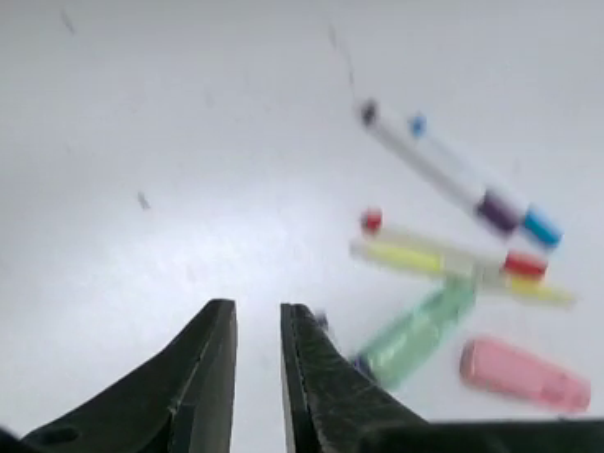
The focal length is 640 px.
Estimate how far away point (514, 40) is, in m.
0.459
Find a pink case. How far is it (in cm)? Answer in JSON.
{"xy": [496, 366], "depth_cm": 37.4}
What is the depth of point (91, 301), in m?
0.329
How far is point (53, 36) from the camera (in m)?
0.359
